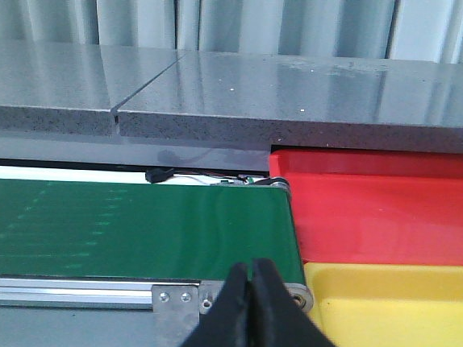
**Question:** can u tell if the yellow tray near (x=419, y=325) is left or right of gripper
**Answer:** right

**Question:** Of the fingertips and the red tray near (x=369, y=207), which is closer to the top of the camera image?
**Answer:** The red tray near (x=369, y=207).

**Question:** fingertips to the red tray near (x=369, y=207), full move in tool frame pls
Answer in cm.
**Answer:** 15.0 to the right / 13.7 down / 37.2 forward

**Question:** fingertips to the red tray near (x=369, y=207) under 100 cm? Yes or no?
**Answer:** Yes.

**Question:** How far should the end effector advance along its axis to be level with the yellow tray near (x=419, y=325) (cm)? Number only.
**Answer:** 17.9

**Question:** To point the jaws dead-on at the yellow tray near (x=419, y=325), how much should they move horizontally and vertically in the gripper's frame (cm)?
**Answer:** 14.2 to the right / 16.1 down

